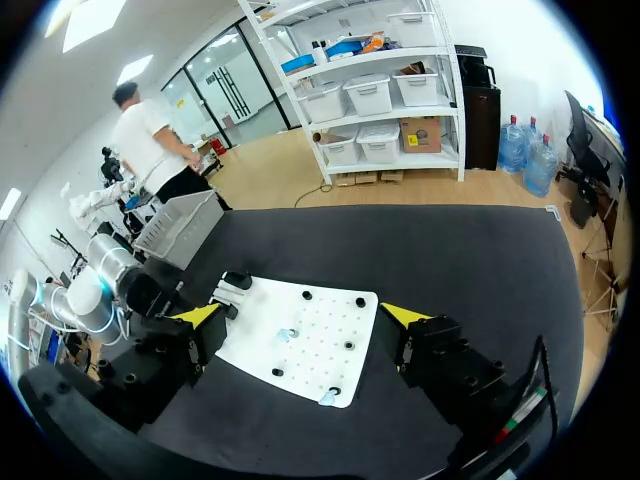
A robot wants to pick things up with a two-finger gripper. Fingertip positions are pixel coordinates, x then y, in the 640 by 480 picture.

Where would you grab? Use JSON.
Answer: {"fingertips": [[317, 392], [348, 396]]}

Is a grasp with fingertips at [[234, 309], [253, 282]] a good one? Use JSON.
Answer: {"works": false, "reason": "finger_hits_object"}

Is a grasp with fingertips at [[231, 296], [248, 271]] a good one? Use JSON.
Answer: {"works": true}

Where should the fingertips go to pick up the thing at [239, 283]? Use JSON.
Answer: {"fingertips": [[235, 301], [242, 267]]}

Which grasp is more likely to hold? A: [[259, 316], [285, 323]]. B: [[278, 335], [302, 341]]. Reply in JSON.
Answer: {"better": "B", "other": "misses"}

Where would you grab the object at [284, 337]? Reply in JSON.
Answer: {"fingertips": [[270, 345], [310, 322]]}

